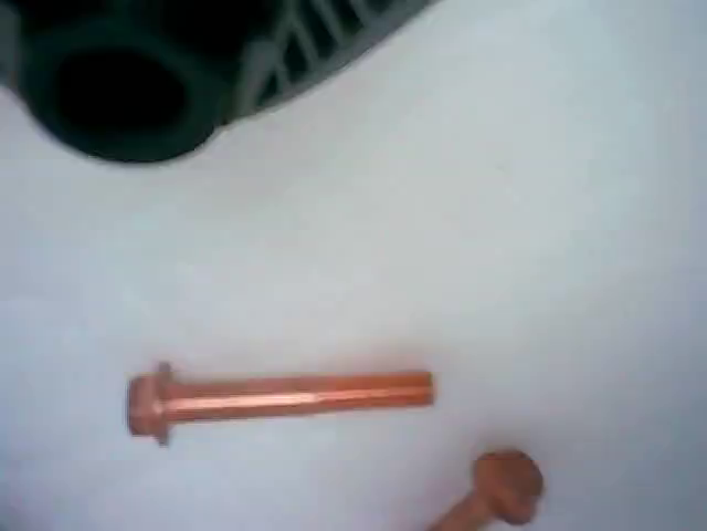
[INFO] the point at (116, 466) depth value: 25.5 centimeters.
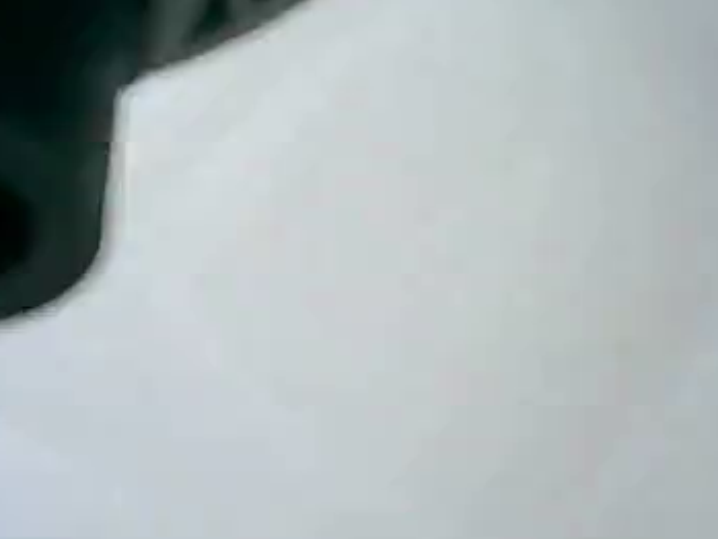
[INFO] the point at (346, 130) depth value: 21.0 centimeters.
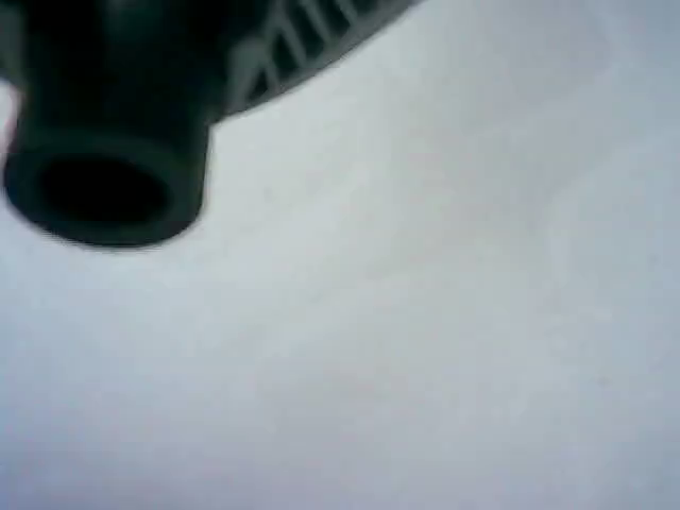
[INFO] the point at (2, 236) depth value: 19.9 centimeters.
